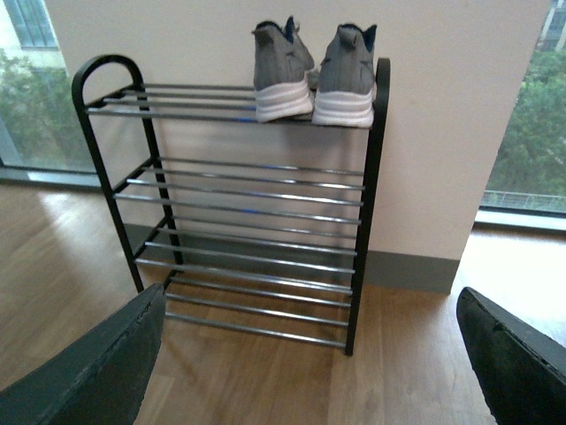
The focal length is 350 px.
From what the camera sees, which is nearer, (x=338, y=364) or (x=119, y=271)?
(x=338, y=364)

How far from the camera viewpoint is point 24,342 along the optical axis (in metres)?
0.748

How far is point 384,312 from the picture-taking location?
2.601 ft

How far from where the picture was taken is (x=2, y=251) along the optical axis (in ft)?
3.348

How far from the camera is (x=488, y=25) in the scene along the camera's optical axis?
53.6cm

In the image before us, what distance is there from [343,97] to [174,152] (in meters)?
0.451

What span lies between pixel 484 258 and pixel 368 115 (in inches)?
28.60

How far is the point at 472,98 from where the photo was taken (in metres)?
0.597

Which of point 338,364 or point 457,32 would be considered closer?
point 457,32

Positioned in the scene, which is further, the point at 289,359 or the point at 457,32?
the point at 289,359

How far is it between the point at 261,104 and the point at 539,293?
830mm

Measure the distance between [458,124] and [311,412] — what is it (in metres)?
0.573

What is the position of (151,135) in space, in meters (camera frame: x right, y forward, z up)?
(-0.276, 0.736, 0.171)

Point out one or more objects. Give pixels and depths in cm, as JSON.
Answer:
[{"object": "rack", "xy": [367, 204], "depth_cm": 52.2}]

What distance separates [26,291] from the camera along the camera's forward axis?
0.873m

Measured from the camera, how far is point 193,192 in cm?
84.5

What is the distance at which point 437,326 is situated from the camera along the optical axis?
76.0cm

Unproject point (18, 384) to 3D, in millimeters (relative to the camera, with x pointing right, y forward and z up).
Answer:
(-48, 63, -30)
